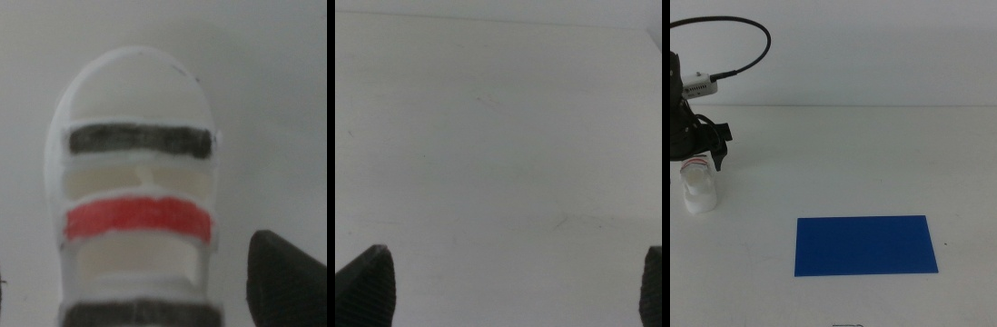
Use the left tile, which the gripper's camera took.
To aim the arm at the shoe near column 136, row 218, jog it 1 millimetre right and 20 millimetres up.
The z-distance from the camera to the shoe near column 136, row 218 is 103 millimetres.
